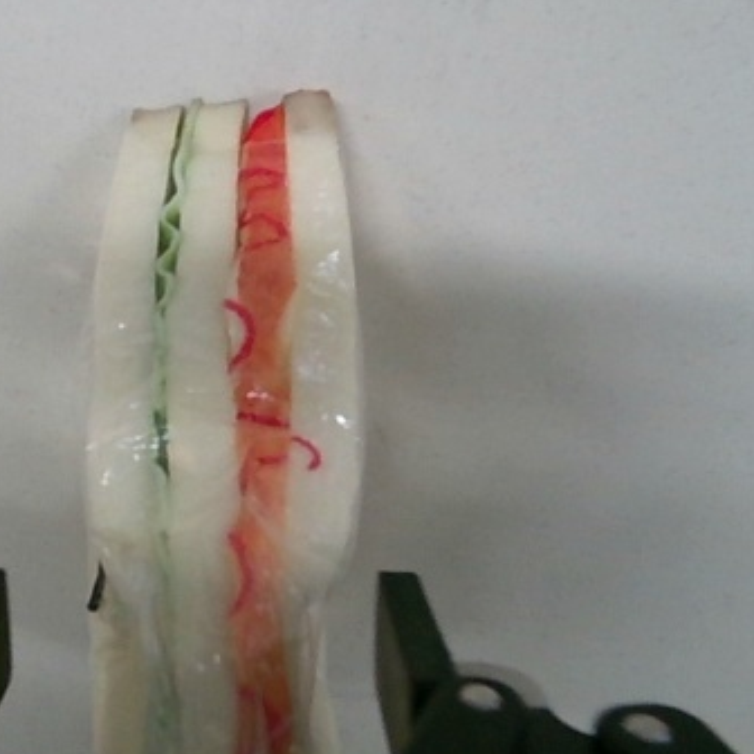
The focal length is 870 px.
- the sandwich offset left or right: Right: 6 millimeters.
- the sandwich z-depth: 151 millimeters.
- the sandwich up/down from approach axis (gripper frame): Up: 33 millimeters.
